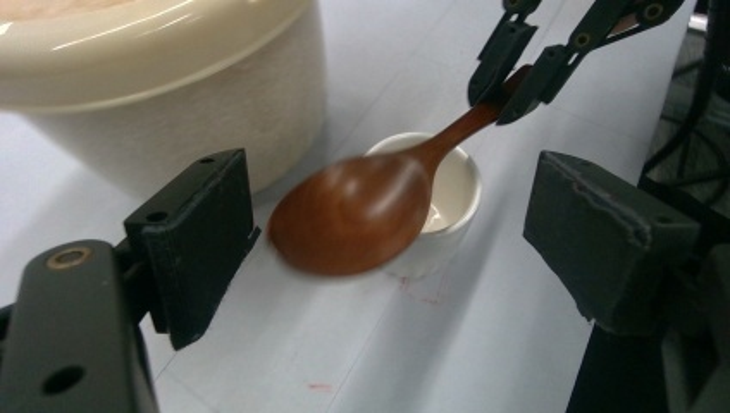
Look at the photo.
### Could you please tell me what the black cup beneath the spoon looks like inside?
The cup beneath the spoon is actually white or cream rather than black, and its inside looks pale and glossy.

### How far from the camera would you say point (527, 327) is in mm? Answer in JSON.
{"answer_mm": 218}

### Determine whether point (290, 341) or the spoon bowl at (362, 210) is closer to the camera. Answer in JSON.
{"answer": "spoon bowl at (362, 210)"}

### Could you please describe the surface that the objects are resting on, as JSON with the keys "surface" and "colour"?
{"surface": "flat tabletop or sheet covering with faint lines and a few small red marks", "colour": "white"}

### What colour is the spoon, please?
The spoon is a reddish brown.

